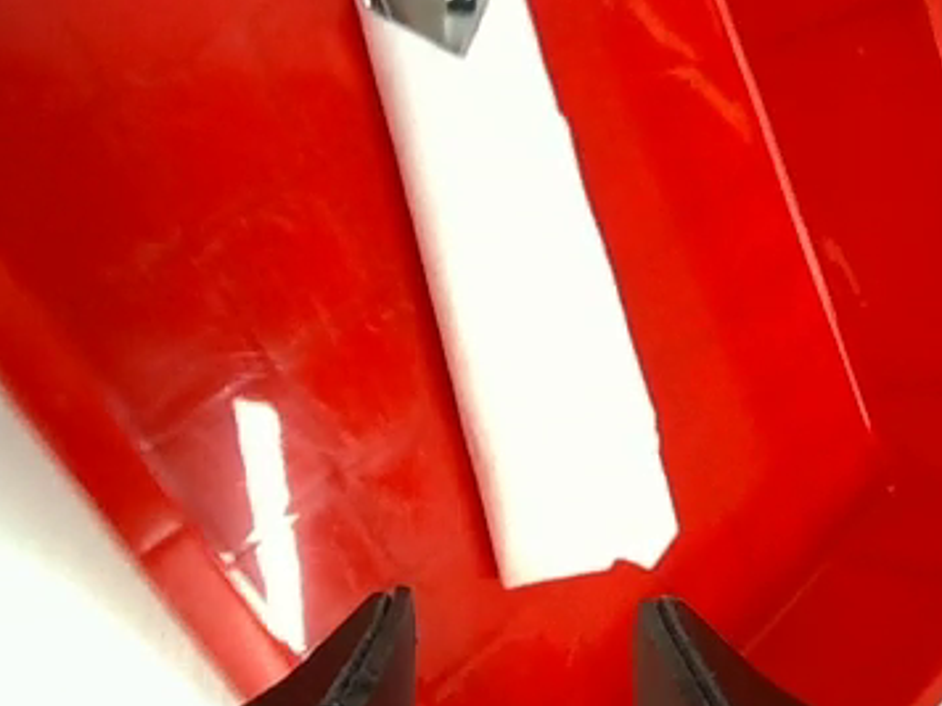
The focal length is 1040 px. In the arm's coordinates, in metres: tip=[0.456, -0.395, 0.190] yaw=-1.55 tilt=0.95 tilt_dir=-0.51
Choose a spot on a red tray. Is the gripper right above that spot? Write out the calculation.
Red tray: pixel (85, 80)
Spot straight below the gripper: (173, 521)
Gap right in the picture: about -0.020 m
Gap up in the picture: about 0.113 m
Picture right, in the arm's axes = (cos(yaw), sin(yaw)) = (cos(-1.55), sin(-1.55)) = (0.021, -1.000)
Picture up, in the arm's axes = (-sin(yaw), cos(yaw)) = (1.000, 0.021)
Move = gap right * picture right + gap up * picture up = -0.020 * (0.021, -1.000) + 0.113 * (1.000, 0.021) = (0.113, 0.022) m
Target = tip + move = (0.456, -0.395) + (0.113, 0.022) = (0.569, -0.373) m
Length of the move = sqrt(0.113^2 + 0.022^2) = 0.115 m
Lined up (within 0.02 m)? 0.115 >= 0.02, so no
